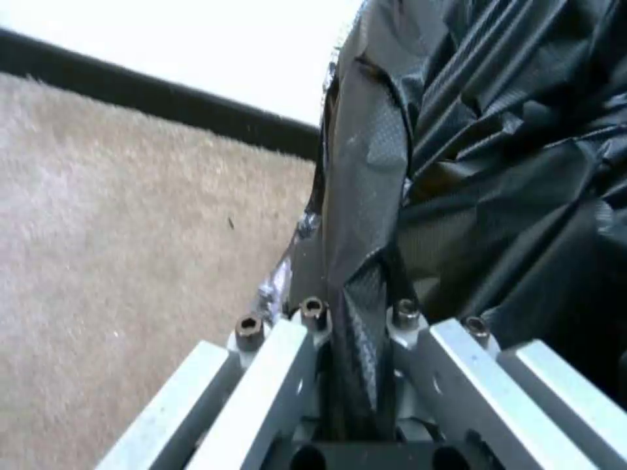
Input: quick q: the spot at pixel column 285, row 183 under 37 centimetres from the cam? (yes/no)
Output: no
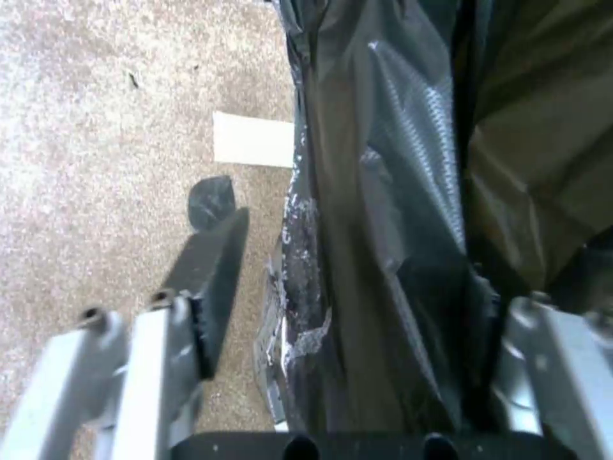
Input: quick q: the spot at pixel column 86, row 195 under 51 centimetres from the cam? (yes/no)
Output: yes
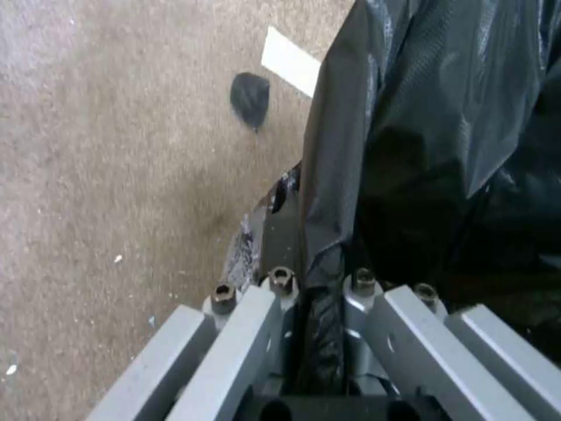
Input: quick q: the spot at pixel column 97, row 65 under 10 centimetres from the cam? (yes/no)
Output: no
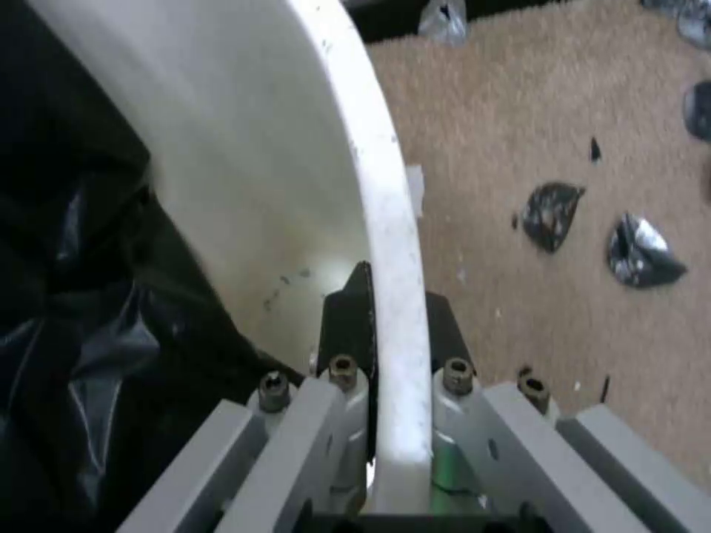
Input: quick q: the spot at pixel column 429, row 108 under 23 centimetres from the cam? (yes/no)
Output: no
